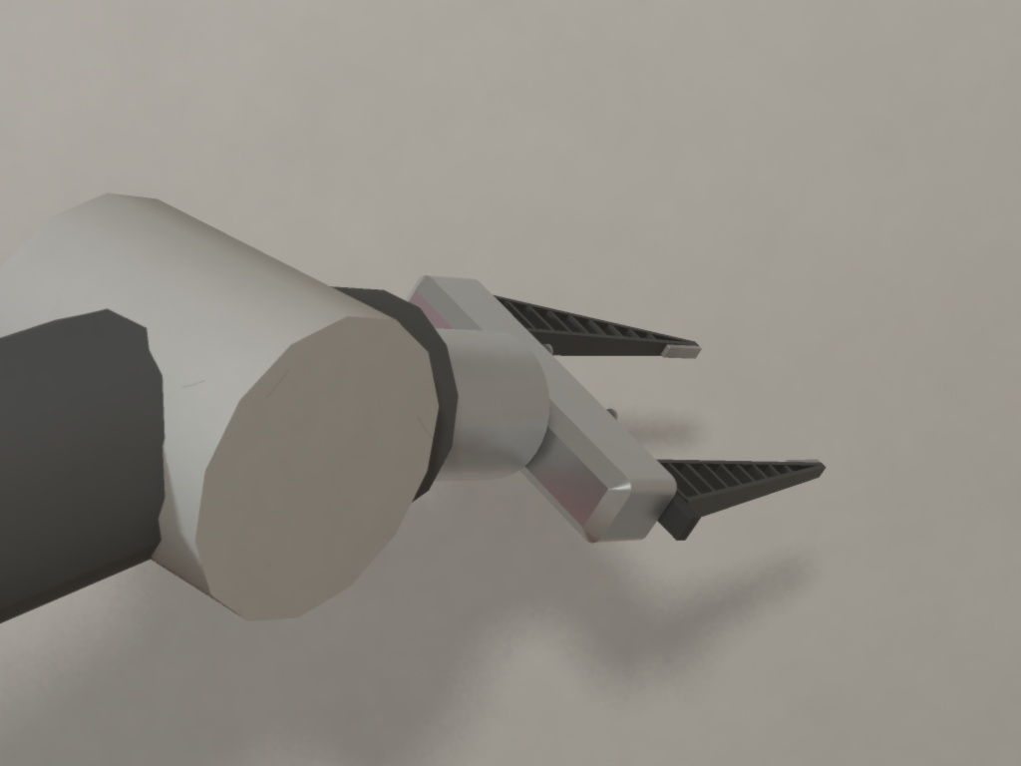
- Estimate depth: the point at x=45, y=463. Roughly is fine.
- Approx. 604 mm.
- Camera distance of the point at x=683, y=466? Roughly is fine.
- Approx. 814 mm.
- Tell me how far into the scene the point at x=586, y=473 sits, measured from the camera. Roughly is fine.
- Approx. 763 mm.
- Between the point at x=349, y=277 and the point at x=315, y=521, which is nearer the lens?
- The point at x=315, y=521.
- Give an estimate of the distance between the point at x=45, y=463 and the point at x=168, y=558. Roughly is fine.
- Approx. 56 mm.
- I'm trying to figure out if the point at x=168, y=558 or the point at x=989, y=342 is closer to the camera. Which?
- The point at x=168, y=558.
